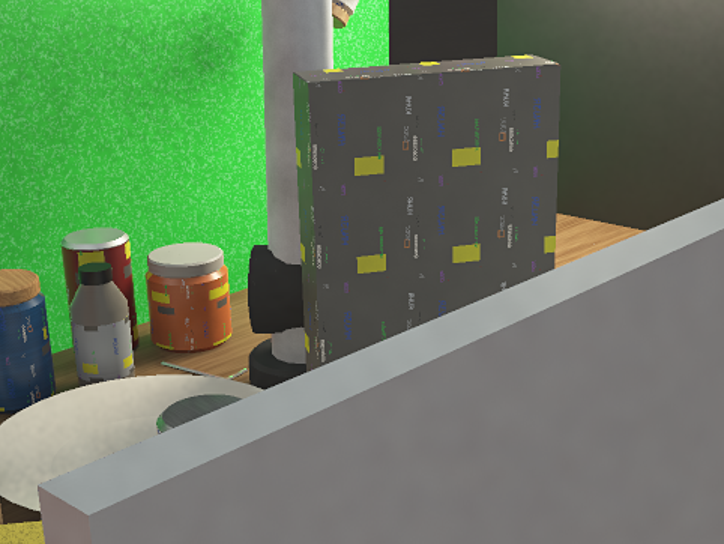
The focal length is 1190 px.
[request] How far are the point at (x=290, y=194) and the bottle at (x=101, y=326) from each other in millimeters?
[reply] A straight line from the point at (x=290, y=194) to the bottle at (x=101, y=326) would be 213mm long.
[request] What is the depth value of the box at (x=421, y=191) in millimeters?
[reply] The depth of the box at (x=421, y=191) is 913mm.
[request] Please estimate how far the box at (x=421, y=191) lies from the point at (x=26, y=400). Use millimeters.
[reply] A straight line from the box at (x=421, y=191) to the point at (x=26, y=400) would be 415mm long.
